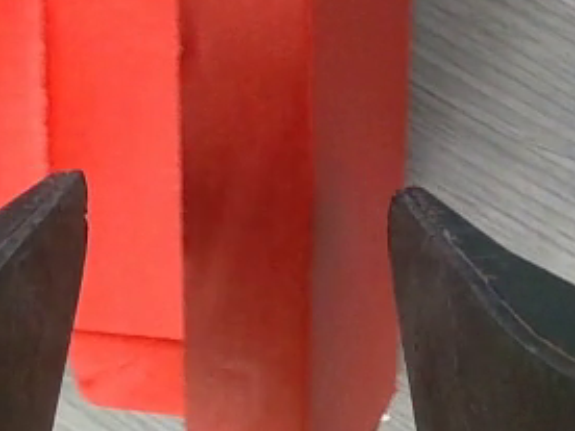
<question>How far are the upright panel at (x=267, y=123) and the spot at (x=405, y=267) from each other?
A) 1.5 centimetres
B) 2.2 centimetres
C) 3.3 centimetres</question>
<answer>C) 3.3 centimetres</answer>
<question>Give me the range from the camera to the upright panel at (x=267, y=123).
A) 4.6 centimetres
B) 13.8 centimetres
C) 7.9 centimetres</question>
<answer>B) 13.8 centimetres</answer>
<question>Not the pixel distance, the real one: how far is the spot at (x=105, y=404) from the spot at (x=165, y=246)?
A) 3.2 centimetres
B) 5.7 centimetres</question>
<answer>B) 5.7 centimetres</answer>
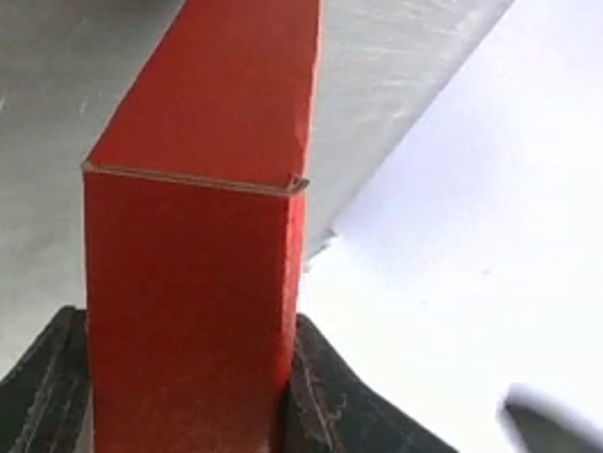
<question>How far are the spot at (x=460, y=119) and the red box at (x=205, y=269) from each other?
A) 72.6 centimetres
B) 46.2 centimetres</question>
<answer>A) 72.6 centimetres</answer>
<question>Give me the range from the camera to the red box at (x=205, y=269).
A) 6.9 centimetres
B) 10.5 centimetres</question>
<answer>B) 10.5 centimetres</answer>
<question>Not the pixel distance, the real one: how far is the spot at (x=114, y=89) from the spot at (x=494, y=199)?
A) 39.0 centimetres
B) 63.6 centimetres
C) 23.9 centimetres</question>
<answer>B) 63.6 centimetres</answer>
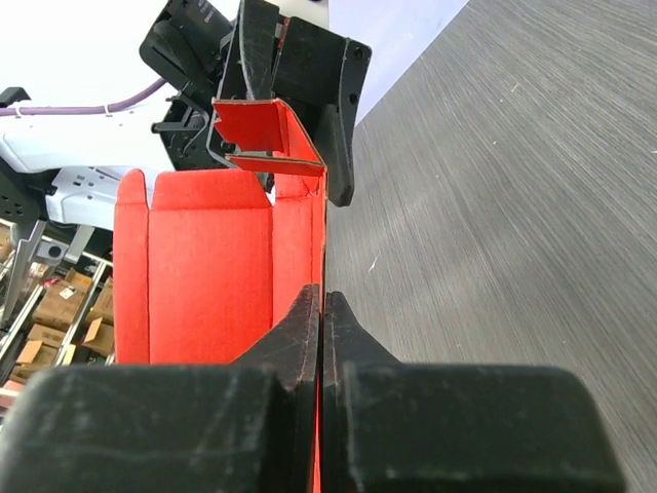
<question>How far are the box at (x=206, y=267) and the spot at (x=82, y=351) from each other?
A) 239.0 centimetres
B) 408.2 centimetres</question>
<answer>B) 408.2 centimetres</answer>
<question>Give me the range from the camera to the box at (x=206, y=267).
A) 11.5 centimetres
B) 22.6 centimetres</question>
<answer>B) 22.6 centimetres</answer>
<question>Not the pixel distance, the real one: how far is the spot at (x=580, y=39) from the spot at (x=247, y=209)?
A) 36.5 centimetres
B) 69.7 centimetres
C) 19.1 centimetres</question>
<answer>A) 36.5 centimetres</answer>
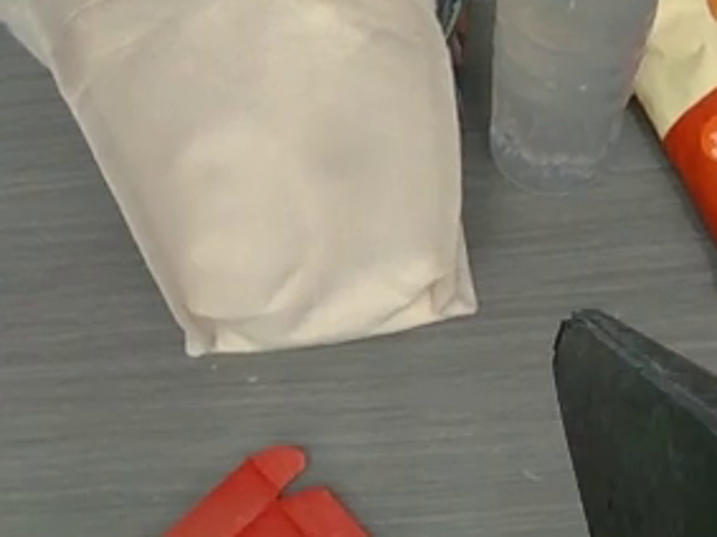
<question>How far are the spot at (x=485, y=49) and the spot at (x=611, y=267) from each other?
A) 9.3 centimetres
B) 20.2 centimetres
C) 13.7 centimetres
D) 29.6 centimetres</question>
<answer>C) 13.7 centimetres</answer>
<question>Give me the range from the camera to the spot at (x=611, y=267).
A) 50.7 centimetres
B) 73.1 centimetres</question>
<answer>A) 50.7 centimetres</answer>
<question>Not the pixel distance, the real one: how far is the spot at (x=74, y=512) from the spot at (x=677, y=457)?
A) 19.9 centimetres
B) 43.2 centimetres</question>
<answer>B) 43.2 centimetres</answer>
